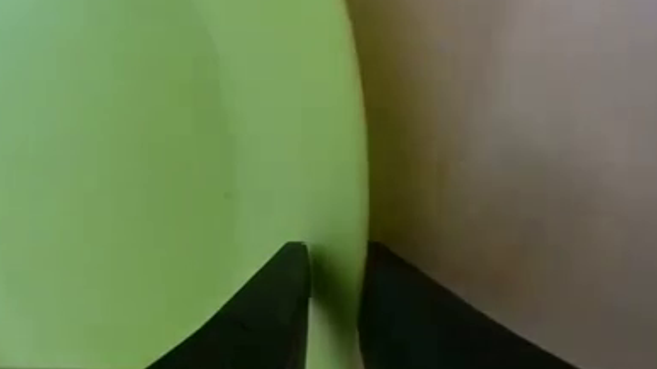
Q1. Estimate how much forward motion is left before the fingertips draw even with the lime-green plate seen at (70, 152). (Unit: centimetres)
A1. 5.1 centimetres

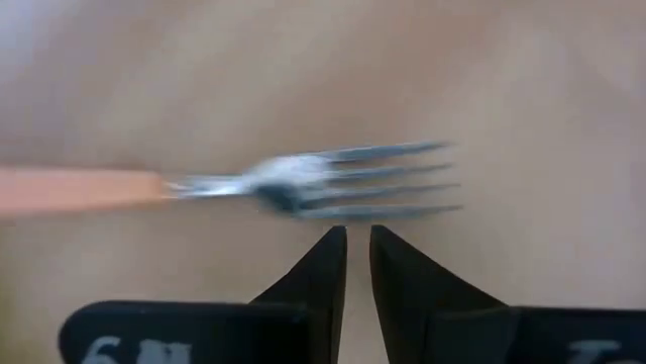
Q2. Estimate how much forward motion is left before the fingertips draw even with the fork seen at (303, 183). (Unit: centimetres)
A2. 1.9 centimetres

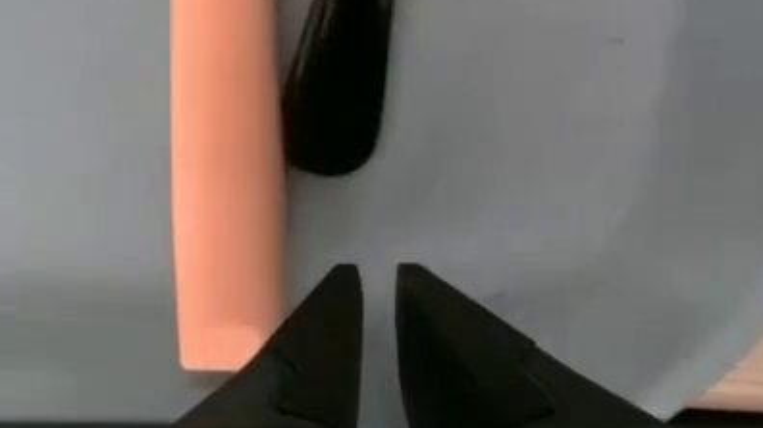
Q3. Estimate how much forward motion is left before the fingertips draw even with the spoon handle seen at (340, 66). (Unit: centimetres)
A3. 0.7 centimetres

